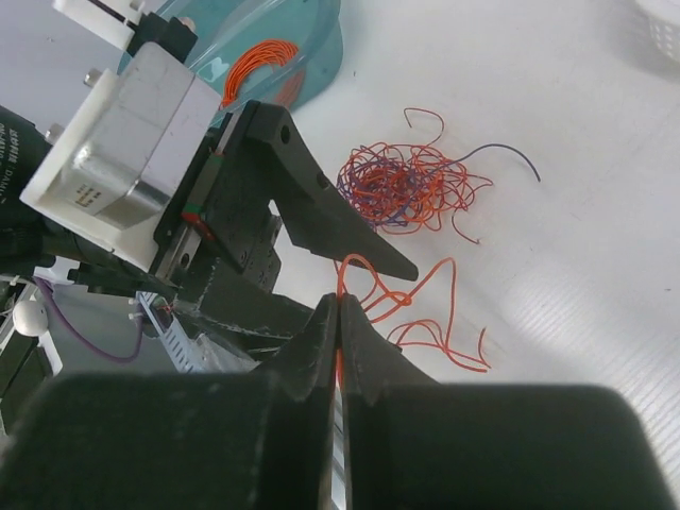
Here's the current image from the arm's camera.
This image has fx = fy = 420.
Q: Quick one: depth of the spot at [587, 112]? Use centimeters. Digits only.
A: 37.0
Q: Estimate how far from the lens the spot at [430, 29] is. Use centimeters. Digits only.
A: 46.6
Q: Find the depth of the spot at [262, 158]. Use centimeters. Digits only.
A: 17.8
